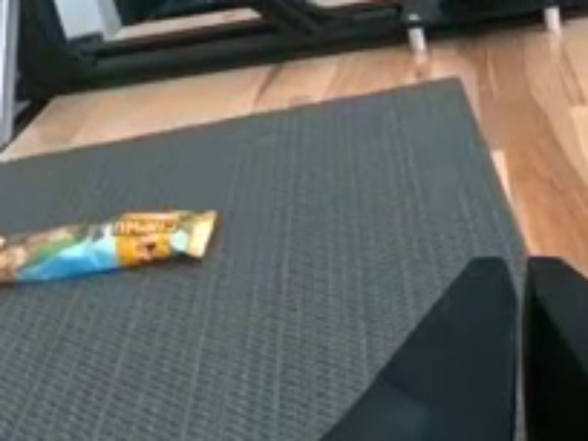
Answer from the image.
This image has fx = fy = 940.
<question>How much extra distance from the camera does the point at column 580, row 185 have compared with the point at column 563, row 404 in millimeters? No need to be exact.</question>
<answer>Roughly 406 millimetres</answer>
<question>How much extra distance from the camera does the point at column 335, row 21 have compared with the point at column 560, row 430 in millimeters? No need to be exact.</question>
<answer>Roughly 705 millimetres</answer>
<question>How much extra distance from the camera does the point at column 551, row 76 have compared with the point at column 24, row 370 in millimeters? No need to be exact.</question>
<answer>Roughly 180 millimetres</answer>
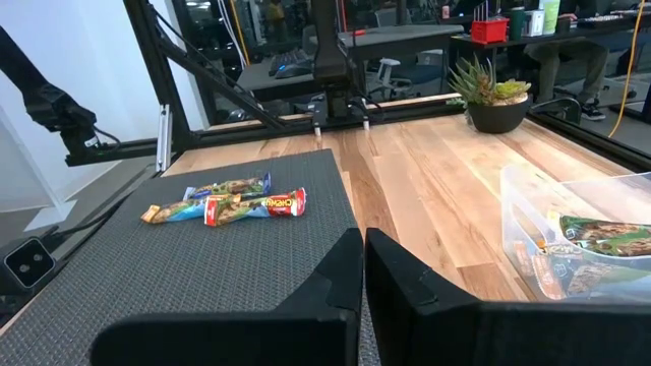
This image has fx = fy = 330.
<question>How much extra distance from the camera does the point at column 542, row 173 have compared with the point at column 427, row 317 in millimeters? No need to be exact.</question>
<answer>Roughly 402 millimetres</answer>
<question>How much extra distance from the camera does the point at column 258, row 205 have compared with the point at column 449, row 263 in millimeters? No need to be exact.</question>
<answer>Roughly 105 millimetres</answer>
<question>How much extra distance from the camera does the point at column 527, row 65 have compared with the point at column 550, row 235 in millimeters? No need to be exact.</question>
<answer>Roughly 2593 millimetres</answer>
